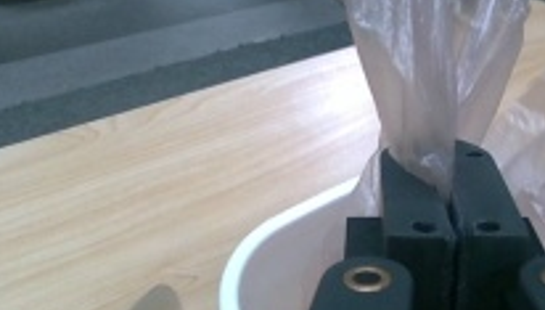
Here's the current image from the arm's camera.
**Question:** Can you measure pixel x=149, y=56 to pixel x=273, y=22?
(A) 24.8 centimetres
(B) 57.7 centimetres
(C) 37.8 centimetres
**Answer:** (C) 37.8 centimetres

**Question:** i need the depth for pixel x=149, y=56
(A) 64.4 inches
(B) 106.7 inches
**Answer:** (A) 64.4 inches

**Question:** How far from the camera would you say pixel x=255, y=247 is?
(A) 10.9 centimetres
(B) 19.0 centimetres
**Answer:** (B) 19.0 centimetres

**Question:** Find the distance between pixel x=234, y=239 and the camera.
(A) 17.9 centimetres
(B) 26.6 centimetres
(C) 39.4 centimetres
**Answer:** (C) 39.4 centimetres

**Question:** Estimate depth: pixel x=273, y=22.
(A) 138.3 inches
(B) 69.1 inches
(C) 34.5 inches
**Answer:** (B) 69.1 inches

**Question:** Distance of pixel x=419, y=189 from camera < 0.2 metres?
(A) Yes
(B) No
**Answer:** (A) Yes

